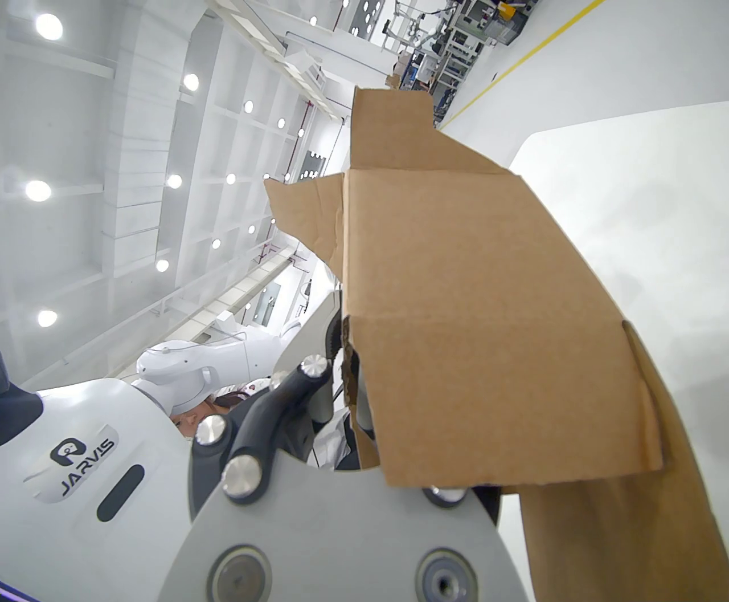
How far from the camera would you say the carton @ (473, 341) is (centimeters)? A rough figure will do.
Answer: 7 centimeters
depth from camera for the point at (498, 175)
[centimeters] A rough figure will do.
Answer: 13 centimeters
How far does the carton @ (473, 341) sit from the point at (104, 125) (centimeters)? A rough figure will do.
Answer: 499 centimeters
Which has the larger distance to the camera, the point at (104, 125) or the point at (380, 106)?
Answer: the point at (104, 125)
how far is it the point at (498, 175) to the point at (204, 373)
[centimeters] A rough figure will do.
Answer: 60 centimeters
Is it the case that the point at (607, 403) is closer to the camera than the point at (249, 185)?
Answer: yep
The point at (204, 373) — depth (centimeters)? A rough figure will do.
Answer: 52 centimeters
